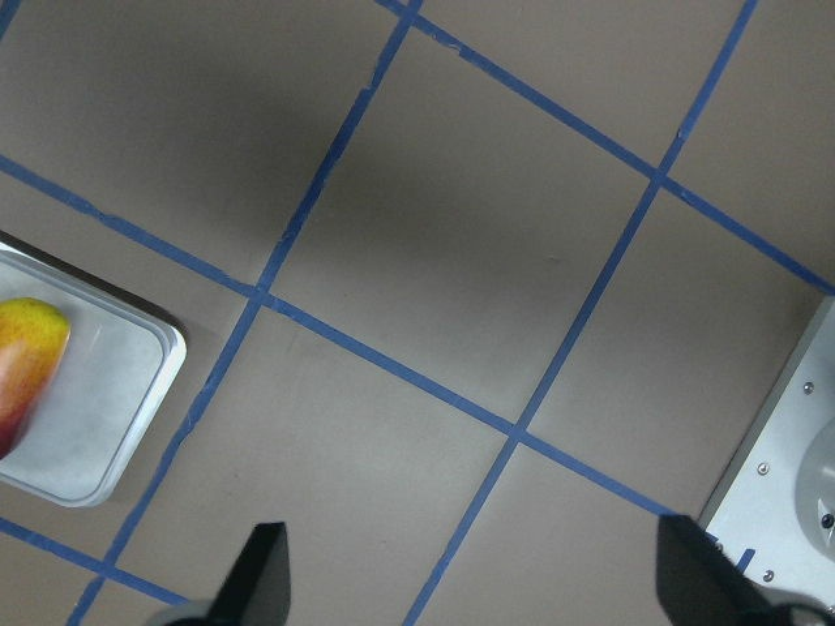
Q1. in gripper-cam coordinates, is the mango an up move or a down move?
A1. up

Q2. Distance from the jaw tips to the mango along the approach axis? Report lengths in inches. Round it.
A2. 9

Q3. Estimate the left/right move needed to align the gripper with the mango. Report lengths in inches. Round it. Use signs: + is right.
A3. -10

